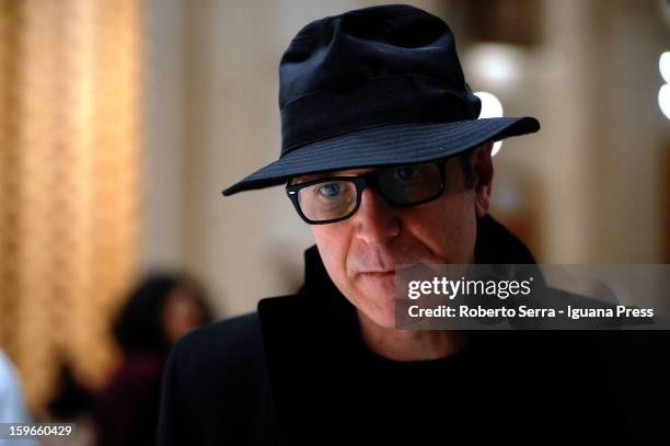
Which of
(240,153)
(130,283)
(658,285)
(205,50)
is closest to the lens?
(658,285)

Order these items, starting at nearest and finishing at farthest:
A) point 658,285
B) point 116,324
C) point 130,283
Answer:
point 658,285 → point 116,324 → point 130,283

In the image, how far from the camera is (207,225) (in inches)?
102

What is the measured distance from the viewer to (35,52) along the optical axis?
5055mm

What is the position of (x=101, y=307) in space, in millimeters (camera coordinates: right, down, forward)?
(-1709, 616, 6008)

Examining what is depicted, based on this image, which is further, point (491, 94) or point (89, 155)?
point (89, 155)

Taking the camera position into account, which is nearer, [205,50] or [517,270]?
[517,270]

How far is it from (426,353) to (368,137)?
14.0 inches

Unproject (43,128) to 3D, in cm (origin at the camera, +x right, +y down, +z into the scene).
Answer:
(-177, -57, 499)

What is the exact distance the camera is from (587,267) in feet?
3.93

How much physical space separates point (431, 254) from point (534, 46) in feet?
8.66

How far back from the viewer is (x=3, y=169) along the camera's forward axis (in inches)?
181

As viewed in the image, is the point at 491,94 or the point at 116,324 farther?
the point at 116,324

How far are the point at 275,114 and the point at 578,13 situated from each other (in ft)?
5.86

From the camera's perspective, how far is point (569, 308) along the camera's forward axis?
1.14 m

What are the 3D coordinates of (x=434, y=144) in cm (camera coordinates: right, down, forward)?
(14, -11, 113)

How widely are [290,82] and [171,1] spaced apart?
1.03m

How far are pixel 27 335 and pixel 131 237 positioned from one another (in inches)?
72.2

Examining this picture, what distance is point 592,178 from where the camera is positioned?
340 centimetres

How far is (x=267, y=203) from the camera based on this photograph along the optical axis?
1.78 metres

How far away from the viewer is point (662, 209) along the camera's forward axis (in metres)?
1.57

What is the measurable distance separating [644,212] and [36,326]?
4862mm

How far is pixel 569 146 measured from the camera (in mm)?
3309
